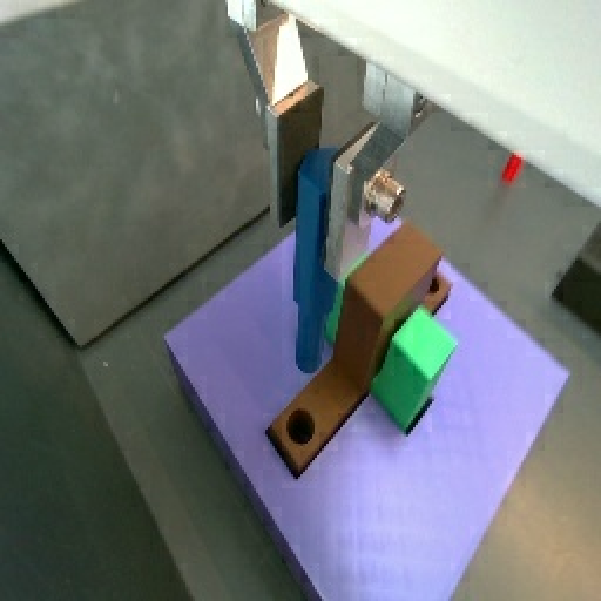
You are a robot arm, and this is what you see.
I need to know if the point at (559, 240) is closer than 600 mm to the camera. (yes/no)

Yes

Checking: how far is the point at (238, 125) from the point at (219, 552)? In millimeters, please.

319

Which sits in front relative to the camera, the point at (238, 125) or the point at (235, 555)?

point at (235, 555)

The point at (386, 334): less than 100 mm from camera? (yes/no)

No

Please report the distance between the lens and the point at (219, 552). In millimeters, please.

268

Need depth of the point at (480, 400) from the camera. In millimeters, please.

275

